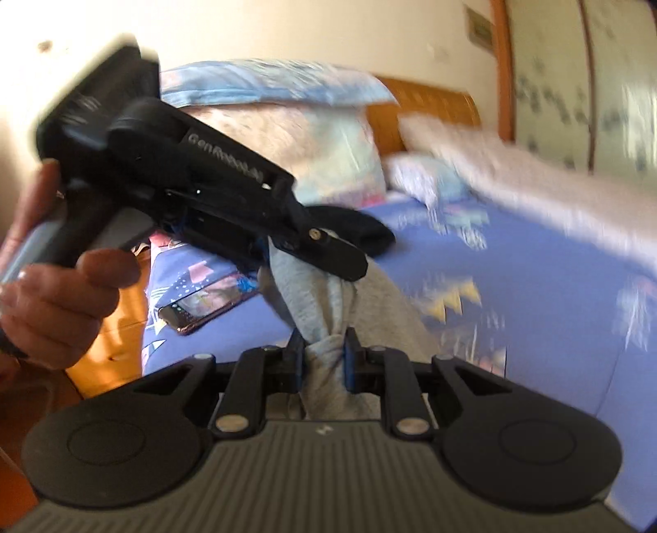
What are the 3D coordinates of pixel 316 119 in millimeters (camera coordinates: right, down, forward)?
(-8, -339, 664)

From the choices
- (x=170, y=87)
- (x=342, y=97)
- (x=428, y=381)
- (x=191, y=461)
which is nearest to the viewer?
(x=191, y=461)

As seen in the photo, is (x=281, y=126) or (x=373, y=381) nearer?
(x=373, y=381)

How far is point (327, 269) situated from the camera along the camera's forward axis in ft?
0.492

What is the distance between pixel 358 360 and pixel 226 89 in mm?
618

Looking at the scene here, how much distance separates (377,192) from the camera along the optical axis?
80.3 cm

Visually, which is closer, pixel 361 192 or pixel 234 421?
pixel 234 421

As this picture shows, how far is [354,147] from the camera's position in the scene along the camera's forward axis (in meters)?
0.746

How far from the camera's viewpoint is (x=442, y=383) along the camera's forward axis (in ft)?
0.247

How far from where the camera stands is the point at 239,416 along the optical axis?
0.059 m

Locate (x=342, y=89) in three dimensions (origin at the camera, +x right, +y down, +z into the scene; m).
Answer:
(0.053, -0.410, 0.637)

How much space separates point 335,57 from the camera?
3.661 ft

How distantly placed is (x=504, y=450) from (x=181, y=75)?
0.679m

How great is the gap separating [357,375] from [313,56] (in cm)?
132.6

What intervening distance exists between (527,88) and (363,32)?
140.8 centimetres

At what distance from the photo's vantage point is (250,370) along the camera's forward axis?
81 millimetres

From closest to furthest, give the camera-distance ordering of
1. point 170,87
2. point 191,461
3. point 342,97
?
point 191,461 → point 170,87 → point 342,97

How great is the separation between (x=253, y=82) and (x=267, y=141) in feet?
0.454

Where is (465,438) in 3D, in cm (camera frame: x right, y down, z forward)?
(2.9, 3.5, 4.9)

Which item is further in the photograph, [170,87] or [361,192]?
[361,192]

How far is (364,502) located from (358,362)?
59 millimetres

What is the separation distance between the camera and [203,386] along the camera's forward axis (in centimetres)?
7.5

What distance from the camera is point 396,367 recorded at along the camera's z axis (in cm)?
8.4
